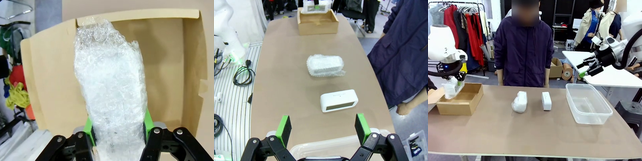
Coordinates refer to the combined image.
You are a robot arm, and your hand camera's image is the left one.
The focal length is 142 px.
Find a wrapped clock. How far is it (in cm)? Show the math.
Pixel: (109, 92)
Opposite edges: (83, 96), (145, 87)
Apparent size = sqrt((145 - 83)^2 + (96 - 87)^2) = 63 px
Actual size: about 5.2 cm
Depth = focal length * actual size / apparent size = 142 * 5.2 / 63 = 11.7 cm
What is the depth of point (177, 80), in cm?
27.5
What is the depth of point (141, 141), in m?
0.12
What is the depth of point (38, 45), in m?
0.25
